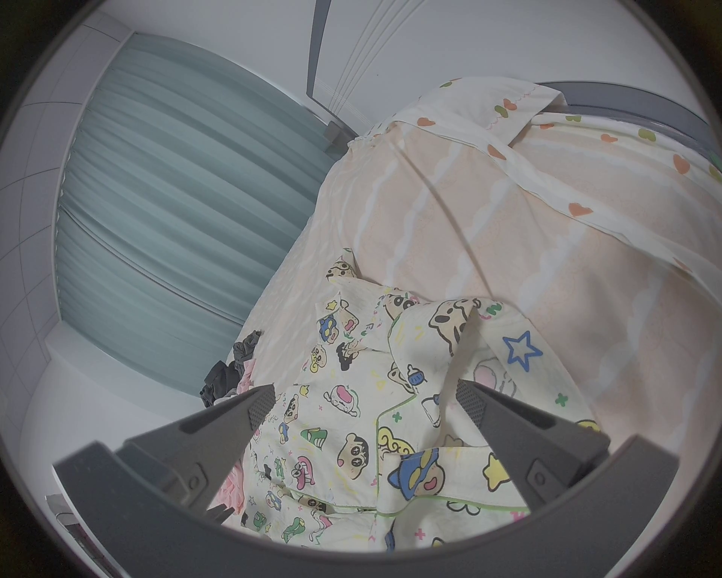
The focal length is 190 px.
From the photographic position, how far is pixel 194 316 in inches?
55.53

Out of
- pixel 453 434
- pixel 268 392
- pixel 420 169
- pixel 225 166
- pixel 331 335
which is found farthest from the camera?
pixel 225 166

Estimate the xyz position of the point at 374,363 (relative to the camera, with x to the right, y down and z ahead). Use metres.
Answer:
(0.015, 0.076, 0.194)

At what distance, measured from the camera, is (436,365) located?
0.397 feet

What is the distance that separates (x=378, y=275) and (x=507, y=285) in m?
0.14

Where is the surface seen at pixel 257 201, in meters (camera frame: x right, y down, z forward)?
(-0.731, -0.623, 1.218)

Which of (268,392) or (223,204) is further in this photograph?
(223,204)

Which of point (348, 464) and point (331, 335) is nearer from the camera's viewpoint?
point (348, 464)

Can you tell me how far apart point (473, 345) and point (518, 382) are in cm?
4.2

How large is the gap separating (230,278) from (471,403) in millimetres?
1730

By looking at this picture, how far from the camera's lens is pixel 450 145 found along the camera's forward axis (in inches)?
7.12

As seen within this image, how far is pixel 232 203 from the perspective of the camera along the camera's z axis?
1.16m

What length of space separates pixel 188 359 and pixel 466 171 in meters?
2.50

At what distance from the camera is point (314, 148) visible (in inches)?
46.79

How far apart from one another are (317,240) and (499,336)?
52.5 centimetres

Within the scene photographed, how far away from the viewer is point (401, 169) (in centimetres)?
21.5

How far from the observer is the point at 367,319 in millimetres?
219

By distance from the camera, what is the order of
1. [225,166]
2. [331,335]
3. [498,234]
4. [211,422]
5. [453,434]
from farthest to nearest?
[225,166] > [331,335] > [498,234] > [453,434] > [211,422]

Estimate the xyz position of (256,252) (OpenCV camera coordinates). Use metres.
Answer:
(-0.800, -0.287, 1.380)

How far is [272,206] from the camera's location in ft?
4.17

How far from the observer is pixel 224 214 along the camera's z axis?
1173mm

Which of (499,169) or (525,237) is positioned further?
(499,169)

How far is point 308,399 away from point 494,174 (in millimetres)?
359
